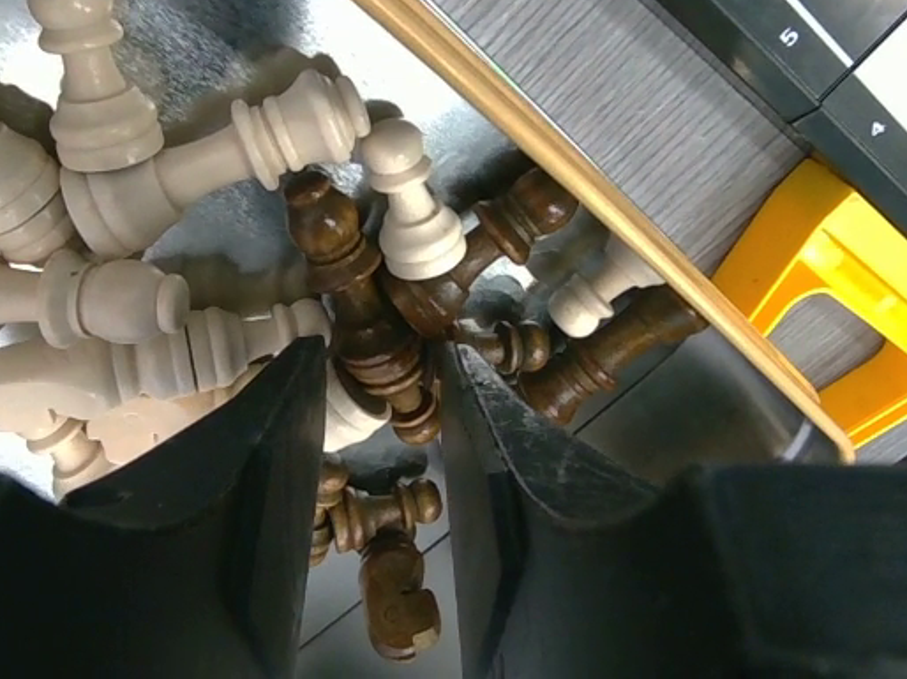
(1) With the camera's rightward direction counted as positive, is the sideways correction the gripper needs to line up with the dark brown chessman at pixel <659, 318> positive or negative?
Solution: Positive.
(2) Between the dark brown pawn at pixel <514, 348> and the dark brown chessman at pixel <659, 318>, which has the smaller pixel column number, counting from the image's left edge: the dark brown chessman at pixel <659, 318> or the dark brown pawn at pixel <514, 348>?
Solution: The dark brown pawn.
